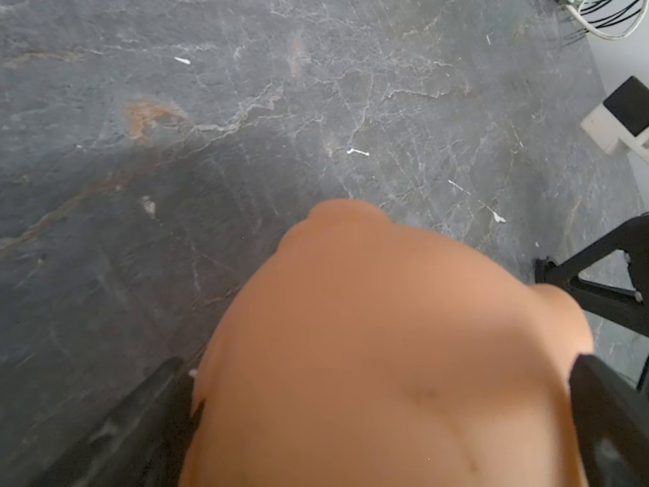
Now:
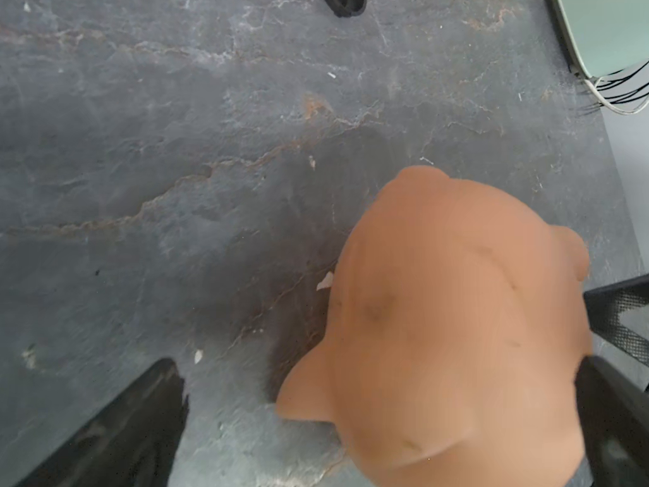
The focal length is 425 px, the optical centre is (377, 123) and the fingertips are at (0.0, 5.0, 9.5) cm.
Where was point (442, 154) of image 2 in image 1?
[381, 136]
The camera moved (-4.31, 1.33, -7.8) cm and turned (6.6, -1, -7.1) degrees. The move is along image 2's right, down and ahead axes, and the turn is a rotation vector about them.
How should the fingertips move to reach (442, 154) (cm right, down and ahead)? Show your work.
In image 1: (381, 136)
Lens distortion: small
With the camera's turn undone = (381, 136) rotated by (-6.6, 1, 7.1) degrees = (384, 186)
Disparity in x = 384 - 442 = -58 px
Pixels from centre = 384 - 377 = 7 px
Depth = (focal length × move right - pixels from centre × move ahead) / disparity = (425 × (-4.31) - 7 × (-7.8)) / (-58) = (-1831.75 - (-54.6)) / (-58) = -1777.15 / (-58) = 30.6 cm
Right of the camera = (x - centre x) × depth / focal length = (442 - 377) × 30.6 / 425 = 4.7 cm
Down from the camera = (y - centre y) × depth / focal length = (154 - 123) × 30.6 / 425 = 2.2 cm
Offset = (right, down, depth) - fingertips = (4.7, 2.2, 30.6) - (0.0, 5.0, 9.5) = (4.7, -2.8, 21.1) cm
Between the fingers? no
